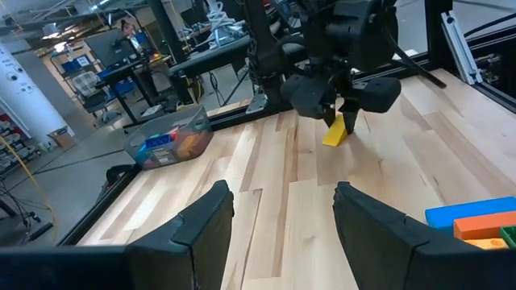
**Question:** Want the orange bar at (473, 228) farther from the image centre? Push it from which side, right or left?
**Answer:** Left.

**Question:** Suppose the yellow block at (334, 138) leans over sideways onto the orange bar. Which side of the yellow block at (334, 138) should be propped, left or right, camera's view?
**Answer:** Right.

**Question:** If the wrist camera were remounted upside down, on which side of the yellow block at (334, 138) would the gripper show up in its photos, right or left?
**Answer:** Right.

